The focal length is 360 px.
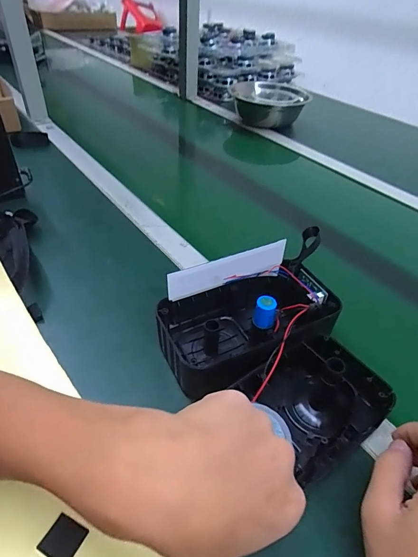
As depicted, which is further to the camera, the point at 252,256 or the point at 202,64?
the point at 202,64

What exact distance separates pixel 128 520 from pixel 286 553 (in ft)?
0.518

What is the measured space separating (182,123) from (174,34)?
0.247 m

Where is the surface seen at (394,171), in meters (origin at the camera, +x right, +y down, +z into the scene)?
(0.688, -0.394, 1.334)

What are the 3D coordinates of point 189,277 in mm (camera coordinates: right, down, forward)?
(-19, -1, 360)

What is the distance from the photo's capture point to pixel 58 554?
9.79 inches

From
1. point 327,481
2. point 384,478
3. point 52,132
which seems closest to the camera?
point 384,478

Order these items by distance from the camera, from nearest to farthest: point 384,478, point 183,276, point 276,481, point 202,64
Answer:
point 276,481 → point 384,478 → point 183,276 → point 202,64

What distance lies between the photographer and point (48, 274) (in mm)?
462

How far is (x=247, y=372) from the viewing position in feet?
1.074

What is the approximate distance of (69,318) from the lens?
0.427 m

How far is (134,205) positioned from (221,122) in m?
0.607

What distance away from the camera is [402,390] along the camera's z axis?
1.304ft

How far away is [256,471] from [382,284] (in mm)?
329

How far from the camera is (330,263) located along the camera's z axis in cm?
45.0

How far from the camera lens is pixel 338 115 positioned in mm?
1132

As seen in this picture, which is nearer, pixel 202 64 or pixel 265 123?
pixel 265 123

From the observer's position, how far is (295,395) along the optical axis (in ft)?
1.151

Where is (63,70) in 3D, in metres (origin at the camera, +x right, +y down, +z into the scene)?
(-0.769, -1.104, 1.913)

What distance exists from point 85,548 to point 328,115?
1216 millimetres

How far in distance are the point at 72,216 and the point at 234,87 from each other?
0.630 meters

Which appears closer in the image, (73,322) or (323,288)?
(323,288)

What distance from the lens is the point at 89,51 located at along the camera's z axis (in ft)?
5.486
